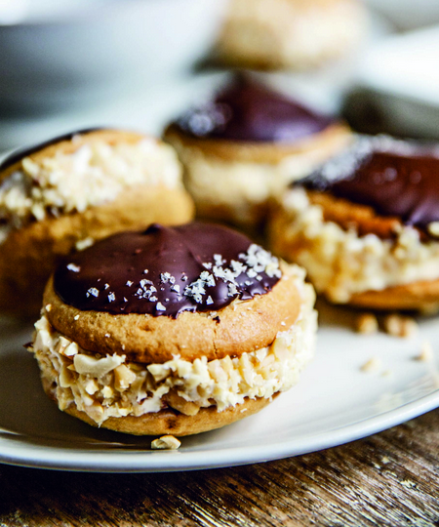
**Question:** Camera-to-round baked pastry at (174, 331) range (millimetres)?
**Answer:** Approximately 213 mm

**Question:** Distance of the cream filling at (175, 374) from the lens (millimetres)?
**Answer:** Approximately 210 mm

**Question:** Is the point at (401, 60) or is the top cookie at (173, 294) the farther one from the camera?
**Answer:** The point at (401, 60)

